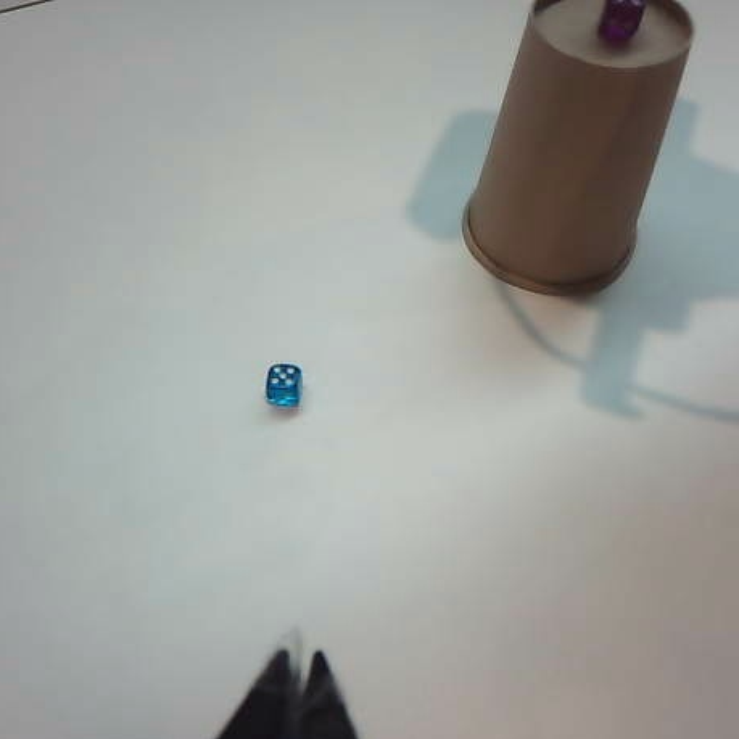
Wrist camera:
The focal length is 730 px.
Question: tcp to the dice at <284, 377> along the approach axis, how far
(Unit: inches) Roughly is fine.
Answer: The dice at <284, 377>: 6 inches.

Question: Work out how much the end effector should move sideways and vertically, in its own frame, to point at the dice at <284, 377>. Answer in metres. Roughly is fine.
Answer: It's 0.02 metres to the left and 0.04 metres down.

